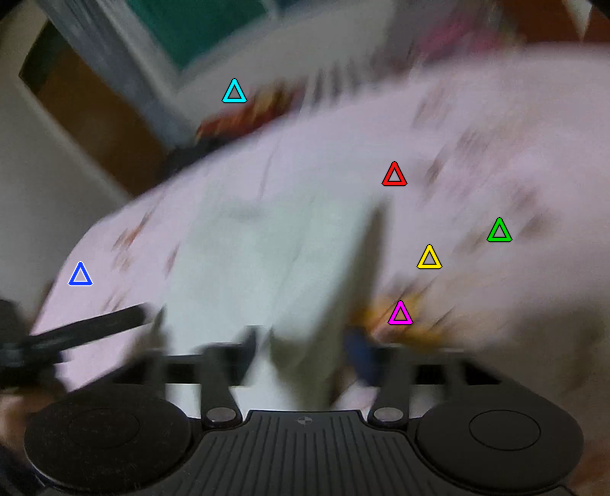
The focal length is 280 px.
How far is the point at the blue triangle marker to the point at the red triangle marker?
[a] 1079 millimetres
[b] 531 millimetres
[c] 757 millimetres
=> c
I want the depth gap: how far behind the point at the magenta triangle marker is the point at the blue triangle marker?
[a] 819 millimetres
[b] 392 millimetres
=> b
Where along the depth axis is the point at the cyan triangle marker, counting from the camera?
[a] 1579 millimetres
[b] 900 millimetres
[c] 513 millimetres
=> a
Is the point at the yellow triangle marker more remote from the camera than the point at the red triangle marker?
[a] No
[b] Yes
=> a
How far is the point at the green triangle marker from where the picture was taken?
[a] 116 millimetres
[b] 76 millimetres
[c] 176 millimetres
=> c
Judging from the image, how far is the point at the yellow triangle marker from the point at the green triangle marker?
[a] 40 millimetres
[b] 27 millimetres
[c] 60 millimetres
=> c
